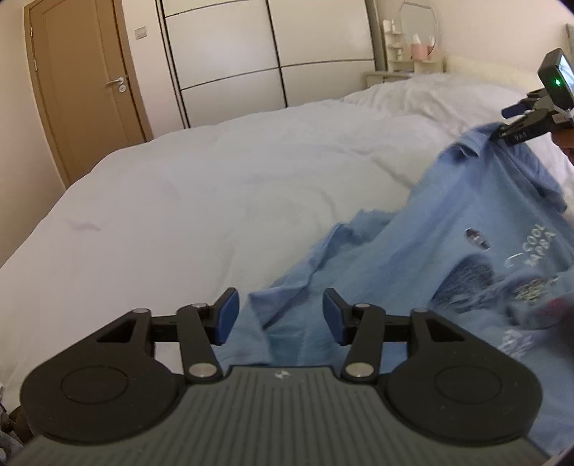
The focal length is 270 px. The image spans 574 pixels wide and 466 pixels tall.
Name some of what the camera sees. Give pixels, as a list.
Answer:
- round mirror [419, 25]

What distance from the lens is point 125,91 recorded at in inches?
62.84

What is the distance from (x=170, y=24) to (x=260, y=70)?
0.811 m

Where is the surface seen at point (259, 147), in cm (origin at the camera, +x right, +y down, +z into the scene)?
(-6.2, -20.6, 62.5)

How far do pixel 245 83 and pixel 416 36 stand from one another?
4.401ft

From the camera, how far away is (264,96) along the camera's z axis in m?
1.794

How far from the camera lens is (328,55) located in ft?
5.207

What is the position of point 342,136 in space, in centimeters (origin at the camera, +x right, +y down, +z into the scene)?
(14.2, -24.1, 63.5)

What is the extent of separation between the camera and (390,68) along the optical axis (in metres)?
1.545

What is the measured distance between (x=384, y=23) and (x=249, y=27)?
0.965 meters

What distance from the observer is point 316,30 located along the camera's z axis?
1.497m

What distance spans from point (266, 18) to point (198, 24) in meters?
0.499

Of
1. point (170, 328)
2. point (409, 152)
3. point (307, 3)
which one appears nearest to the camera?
point (170, 328)

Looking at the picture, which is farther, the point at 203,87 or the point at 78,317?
the point at 203,87

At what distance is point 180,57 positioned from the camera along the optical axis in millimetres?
1561

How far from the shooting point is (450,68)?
1.310 m

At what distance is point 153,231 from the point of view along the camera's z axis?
37.9cm

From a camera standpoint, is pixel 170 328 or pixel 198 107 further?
pixel 198 107
